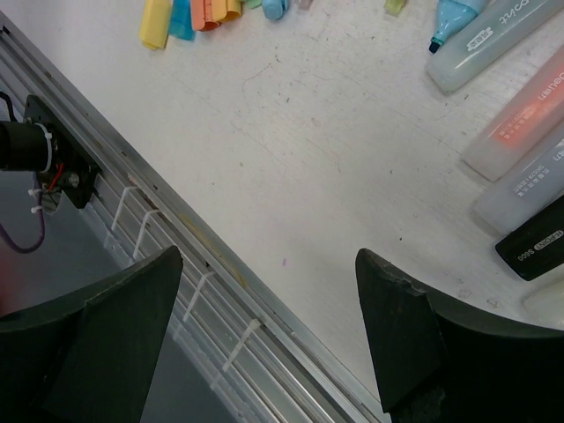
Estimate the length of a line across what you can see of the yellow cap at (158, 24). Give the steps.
Actual size: about 2.4 cm
Edge pixels: (142, 21), (168, 26)
Apparent size = sqrt((168 - 142)^2 + (26 - 21)^2) = 26 px
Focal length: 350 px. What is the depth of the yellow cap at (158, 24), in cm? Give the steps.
Distance from the camera = focal length * actual size / apparent size = 350 * 2.4 / 26 = 32.3 cm
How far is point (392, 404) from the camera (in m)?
0.101
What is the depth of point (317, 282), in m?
0.261
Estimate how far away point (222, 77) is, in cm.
29.4
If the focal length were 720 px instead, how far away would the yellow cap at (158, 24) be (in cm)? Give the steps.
Distance from the camera = focal length * actual size / apparent size = 720 * 2.4 / 26 = 66.5 cm
